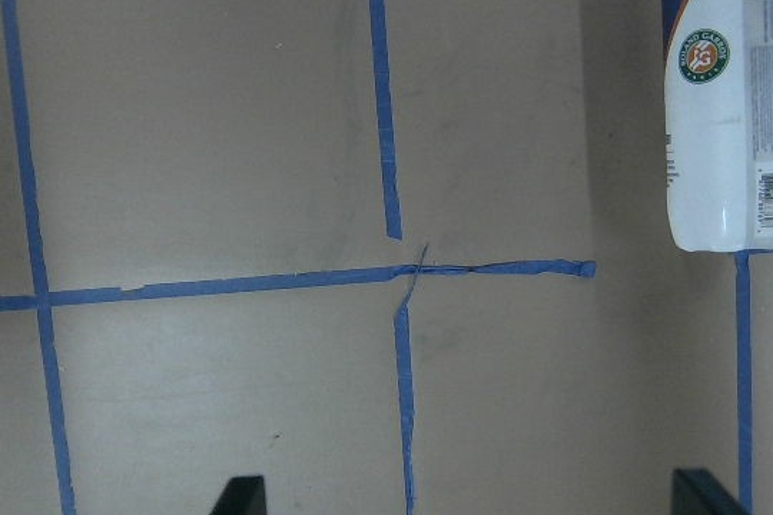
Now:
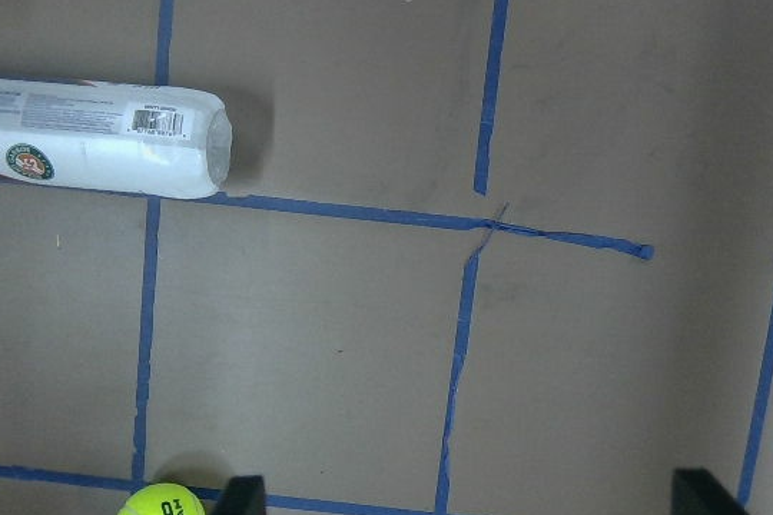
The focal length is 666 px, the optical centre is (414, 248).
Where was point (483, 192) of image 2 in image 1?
[398, 236]
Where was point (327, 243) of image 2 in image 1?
[240, 322]
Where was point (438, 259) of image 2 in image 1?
[364, 317]
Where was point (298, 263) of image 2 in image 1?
[213, 349]
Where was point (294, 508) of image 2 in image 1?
out of view
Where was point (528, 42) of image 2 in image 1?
[416, 66]
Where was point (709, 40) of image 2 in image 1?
[610, 30]
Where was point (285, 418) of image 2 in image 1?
out of view
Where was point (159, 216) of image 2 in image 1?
[52, 325]
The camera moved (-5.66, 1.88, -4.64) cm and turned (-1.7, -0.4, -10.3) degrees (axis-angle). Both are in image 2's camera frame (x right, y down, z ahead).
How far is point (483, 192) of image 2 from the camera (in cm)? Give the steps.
Match in image 1: (398, 236)
Lens distortion: small
Corrected for the turn = (398, 236) rotated by (1.7, 0.4, 10.3) degrees = (407, 214)
Shift in x = 407 - 483 = -76 px
Pixels from centre = 407 - 414 = -7 px
Depth = (focal length × move right - pixels from centre × move ahead) / shift = (666 × (-5.66) - (-7) × (-4.64)) / (-76) = (-3769.56 - 32.48) / (-76) = -3802.04 / (-76) = 50.0 cm
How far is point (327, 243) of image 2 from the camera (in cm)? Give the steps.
Match in image 1: (240, 322)
Lens distortion: small
Corrected for the turn = (240, 322) rotated by (1.7, 0.4, 10.3) degrees = (237, 270)
Shift in x = 237 - 327 = -90 px
Pixels from centre = 237 - 414 = -177 px
Depth = (focal length × move right - pixels from centre × move ahead) / shift = (666 × (-5.66) - (-177) × (-4.64)) / (-90) = (-3769.56 - 821.28) / (-90) = -4590.84 / (-90) = 51.0 cm
